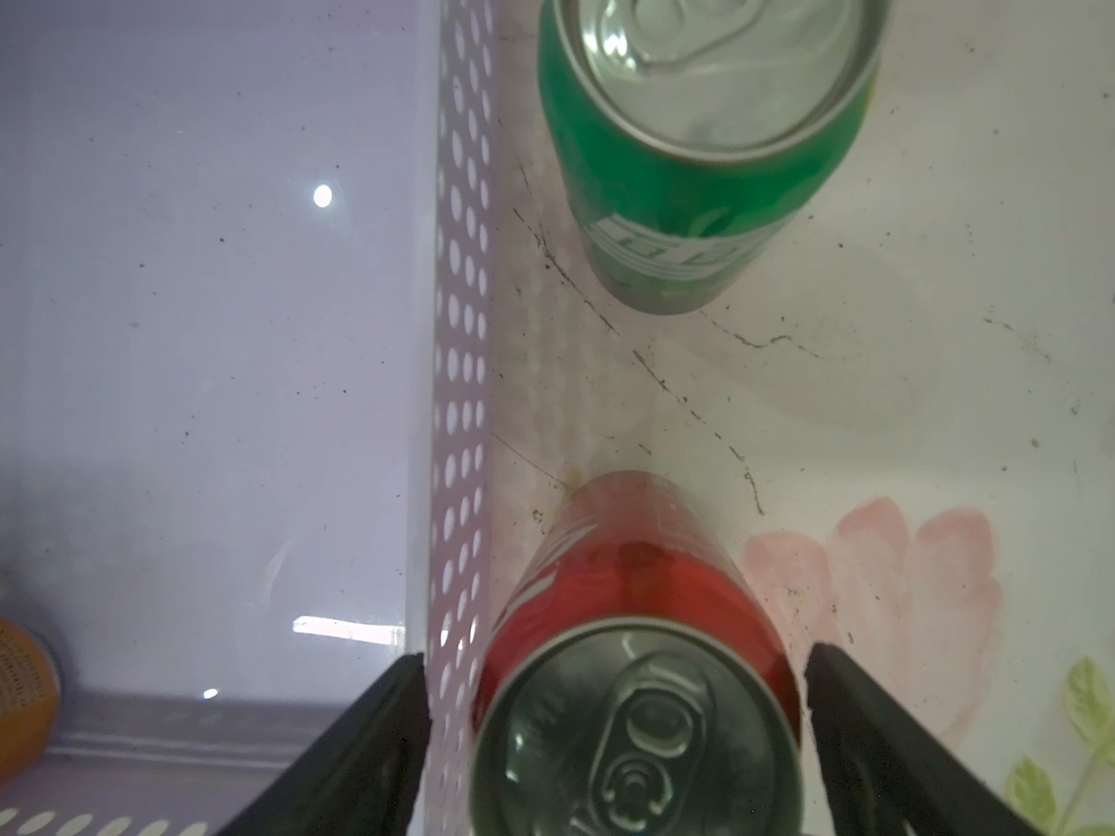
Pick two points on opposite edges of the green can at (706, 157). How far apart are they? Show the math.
Physical span ≈ 5.4 cm
Opposite edges: (557, 157), (844, 157)
Apparent span = 844 − 557 = 287 px
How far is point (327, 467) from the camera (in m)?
0.192
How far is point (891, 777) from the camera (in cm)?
6.7
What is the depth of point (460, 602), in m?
0.143
